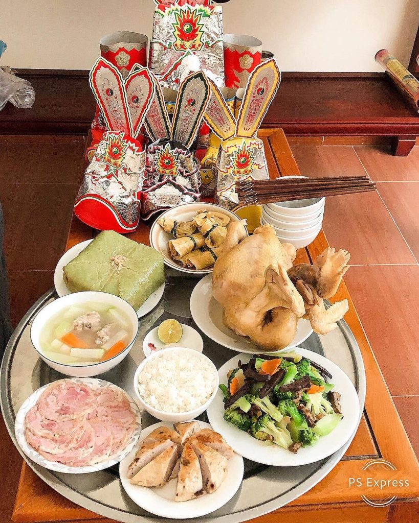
The distance of the plate of stir-fried broccoli at 284,407 from the plate of sliced boiled pork at 78,426 is about 29 cm.
The picture puts the bundle of chopstick at a depth of 136 cm.
Between the red and silver paper hat at 116,150 and the white ceramic plate at 278,452, the one that comes first in depth is the white ceramic plate.
Along the depth axis, the spot at 409,406 lies beyond the bowl of soup at 85,332 by 48 cm.
The range from the camera to the plate of sliced boiled pork at 78,426 is 104 cm.
